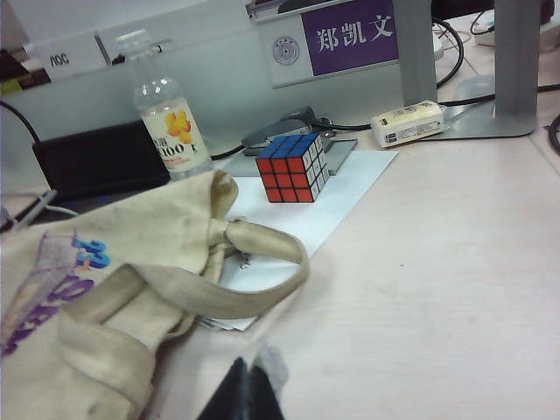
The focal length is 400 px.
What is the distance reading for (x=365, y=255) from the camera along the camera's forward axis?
0.336 meters

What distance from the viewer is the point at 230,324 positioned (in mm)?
304

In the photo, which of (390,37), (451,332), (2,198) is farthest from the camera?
(2,198)

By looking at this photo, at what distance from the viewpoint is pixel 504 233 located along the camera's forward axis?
1.031 feet

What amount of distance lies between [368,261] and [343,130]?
11.26 inches

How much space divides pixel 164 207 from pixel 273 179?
12.0 centimetres

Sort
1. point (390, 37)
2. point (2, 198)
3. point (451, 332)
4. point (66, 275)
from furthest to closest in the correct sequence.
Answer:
point (2, 198) → point (390, 37) → point (66, 275) → point (451, 332)

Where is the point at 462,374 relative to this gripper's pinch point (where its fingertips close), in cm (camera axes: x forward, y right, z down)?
(13.0, 10.9, 5.6)

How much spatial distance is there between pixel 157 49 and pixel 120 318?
604 millimetres

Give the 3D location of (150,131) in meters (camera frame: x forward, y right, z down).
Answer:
(0.534, -0.181, -0.103)

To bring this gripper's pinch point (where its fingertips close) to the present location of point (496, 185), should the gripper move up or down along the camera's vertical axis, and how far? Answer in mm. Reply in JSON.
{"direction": "up", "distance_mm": 59}

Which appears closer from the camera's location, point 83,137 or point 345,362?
point 345,362

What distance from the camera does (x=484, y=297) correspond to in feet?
0.874

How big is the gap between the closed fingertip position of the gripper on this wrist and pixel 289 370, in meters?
0.177

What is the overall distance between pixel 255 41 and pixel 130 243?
309 millimetres

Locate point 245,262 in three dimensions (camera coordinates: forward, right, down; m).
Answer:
(0.369, -0.037, 0.050)

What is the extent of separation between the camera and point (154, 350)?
269 millimetres

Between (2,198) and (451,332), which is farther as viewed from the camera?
(2,198)

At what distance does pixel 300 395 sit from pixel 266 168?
24.5 centimetres

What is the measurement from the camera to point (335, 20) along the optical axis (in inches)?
19.19

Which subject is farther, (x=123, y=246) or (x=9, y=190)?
(x=9, y=190)

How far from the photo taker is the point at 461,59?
0.662 metres

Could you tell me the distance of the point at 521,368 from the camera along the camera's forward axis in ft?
0.719

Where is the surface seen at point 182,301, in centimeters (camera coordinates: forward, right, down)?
(29.4, -7.6, 6.8)

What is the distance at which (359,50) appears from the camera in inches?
19.80

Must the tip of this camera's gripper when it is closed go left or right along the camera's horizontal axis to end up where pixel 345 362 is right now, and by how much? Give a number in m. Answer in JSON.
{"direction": "right", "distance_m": 0.047}

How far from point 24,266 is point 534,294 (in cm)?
41.7
